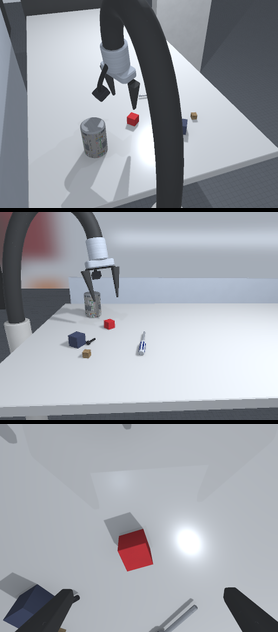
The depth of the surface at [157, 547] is 0.223 metres.
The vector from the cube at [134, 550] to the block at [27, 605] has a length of 0.157 metres.
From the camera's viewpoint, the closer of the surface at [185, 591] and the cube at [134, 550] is the cube at [134, 550].
